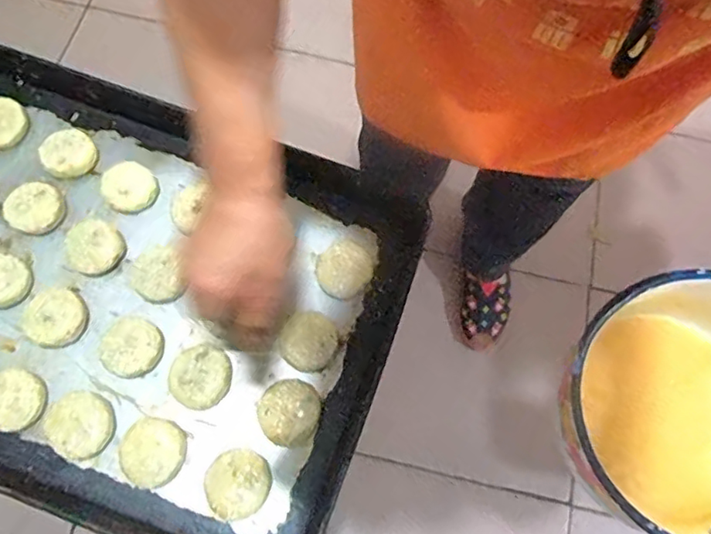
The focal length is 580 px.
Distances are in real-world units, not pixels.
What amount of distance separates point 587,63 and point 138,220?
1.552ft

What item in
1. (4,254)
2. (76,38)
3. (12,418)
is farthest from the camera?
(76,38)

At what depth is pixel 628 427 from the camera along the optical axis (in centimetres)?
39.0

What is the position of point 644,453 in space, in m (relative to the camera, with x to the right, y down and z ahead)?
(0.188, 0.121, 0.383)

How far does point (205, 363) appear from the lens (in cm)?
56.5

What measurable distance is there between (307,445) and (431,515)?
58.5 centimetres

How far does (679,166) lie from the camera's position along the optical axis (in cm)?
115.5

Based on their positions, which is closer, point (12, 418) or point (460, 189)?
point (12, 418)

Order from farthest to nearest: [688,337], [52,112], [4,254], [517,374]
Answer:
1. [517,374]
2. [52,112]
3. [4,254]
4. [688,337]

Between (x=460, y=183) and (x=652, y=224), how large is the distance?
40.0 centimetres

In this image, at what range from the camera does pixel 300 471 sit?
556mm

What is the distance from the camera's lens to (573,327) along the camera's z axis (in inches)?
44.08

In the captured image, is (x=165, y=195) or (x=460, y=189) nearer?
(x=165, y=195)

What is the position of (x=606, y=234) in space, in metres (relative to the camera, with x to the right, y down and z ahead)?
(0.509, -0.066, 1.176)

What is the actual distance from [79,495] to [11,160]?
0.374 metres

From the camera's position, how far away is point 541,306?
3.824 feet

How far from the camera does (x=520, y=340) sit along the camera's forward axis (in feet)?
3.757

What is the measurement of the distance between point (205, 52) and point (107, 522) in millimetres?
404

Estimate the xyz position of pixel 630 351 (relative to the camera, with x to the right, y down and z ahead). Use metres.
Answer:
(0.191, 0.058, 0.405)

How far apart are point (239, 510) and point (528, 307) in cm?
80.2

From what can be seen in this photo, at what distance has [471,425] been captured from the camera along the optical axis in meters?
1.078

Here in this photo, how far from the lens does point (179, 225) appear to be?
61.6cm

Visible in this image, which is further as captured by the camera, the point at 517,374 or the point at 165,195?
the point at 517,374
